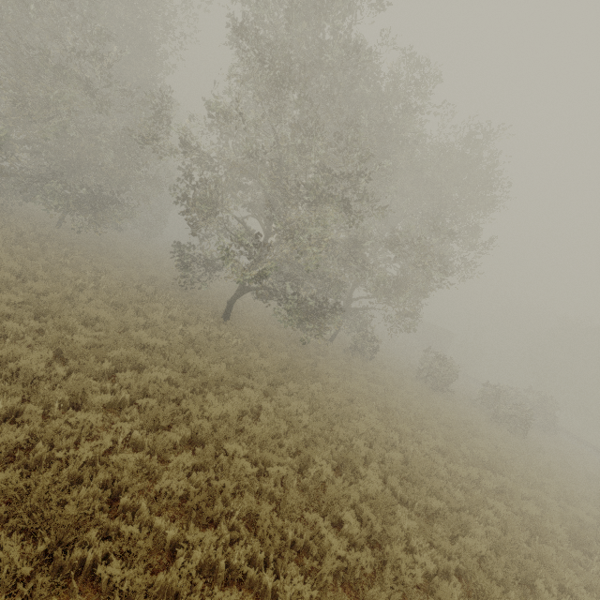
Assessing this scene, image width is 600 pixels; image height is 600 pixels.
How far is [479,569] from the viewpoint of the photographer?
6410 mm

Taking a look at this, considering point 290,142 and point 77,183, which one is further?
point 77,183

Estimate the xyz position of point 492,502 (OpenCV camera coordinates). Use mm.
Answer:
(5935, 6253, 9242)

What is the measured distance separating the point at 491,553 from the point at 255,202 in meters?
19.7

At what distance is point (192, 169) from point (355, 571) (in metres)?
16.4

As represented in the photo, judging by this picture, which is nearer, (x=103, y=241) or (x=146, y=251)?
(x=103, y=241)

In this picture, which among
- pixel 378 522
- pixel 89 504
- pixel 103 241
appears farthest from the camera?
pixel 103 241

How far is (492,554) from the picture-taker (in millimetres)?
7312

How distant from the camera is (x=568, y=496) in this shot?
41.6ft

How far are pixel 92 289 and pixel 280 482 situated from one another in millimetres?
11795

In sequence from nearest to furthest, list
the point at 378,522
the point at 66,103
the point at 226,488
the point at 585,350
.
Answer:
the point at 226,488 → the point at 378,522 → the point at 66,103 → the point at 585,350

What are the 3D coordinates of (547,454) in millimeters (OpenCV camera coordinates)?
(15808, 9831, 19125)

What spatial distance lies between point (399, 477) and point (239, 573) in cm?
613

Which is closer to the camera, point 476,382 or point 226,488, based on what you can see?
point 226,488

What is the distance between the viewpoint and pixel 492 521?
852 cm

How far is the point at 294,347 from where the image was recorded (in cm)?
1777

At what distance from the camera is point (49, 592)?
3266mm

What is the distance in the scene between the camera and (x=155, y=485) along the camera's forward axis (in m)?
5.05

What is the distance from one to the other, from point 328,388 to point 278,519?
808cm

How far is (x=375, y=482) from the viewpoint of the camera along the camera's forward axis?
25.4 ft

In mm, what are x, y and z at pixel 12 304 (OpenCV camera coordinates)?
(-9204, 135, 9609)

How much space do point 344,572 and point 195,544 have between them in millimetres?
2712
